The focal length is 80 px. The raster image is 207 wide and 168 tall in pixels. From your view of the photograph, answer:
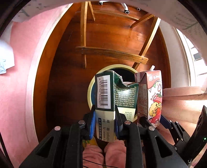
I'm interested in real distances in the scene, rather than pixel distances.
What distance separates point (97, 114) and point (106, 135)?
0.107 ft

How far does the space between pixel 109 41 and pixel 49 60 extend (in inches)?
18.16

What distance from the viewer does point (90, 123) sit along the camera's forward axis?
0.258 feet

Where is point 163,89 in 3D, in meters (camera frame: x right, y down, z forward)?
(0.449, 0.016, 0.472)

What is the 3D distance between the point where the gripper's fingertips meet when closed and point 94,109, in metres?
0.028

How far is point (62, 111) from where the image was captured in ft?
1.639

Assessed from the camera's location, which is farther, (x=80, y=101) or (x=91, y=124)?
(x=80, y=101)

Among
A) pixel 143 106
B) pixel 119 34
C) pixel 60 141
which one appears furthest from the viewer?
pixel 119 34

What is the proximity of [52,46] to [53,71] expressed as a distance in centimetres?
24.4

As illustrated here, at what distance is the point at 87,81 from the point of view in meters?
0.526

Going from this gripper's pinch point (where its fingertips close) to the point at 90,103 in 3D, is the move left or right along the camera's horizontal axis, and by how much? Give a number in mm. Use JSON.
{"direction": "left", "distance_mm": 46}

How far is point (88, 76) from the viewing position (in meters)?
0.529

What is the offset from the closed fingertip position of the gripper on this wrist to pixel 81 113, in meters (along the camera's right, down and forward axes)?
(-0.151, 0.147, 0.381)

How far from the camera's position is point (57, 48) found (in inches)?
20.41

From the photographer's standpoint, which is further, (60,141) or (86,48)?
(86,48)

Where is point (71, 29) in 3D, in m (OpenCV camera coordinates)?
(-0.284, -0.527, 0.540)

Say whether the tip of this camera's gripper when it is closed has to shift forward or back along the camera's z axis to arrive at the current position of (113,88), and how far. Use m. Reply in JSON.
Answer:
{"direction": "back", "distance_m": 0.039}

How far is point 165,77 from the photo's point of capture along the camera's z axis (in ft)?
1.861

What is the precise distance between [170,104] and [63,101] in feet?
2.401

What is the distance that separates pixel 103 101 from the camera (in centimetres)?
9.7

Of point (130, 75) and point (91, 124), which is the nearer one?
point (91, 124)

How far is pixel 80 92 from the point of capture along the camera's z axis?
0.518 m

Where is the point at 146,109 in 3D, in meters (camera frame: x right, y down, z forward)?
(0.082, 0.040, 0.130)

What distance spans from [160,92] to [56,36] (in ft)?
1.643

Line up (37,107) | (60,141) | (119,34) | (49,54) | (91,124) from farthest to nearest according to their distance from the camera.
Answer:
(119,34), (49,54), (37,107), (91,124), (60,141)

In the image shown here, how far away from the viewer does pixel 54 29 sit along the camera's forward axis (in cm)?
26.0

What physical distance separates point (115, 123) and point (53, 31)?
45.3cm
